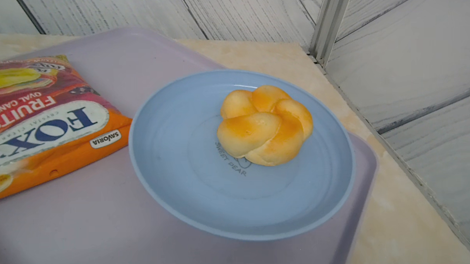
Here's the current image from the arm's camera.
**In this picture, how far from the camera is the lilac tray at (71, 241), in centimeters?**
16.1 cm

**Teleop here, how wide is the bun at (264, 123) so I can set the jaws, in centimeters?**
7.8 cm

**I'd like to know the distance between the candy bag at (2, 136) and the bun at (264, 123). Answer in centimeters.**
18.0 cm

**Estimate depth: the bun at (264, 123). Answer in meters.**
0.206 m

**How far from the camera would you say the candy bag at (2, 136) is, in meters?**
0.175 m

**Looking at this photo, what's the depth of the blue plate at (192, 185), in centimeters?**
19.1 cm

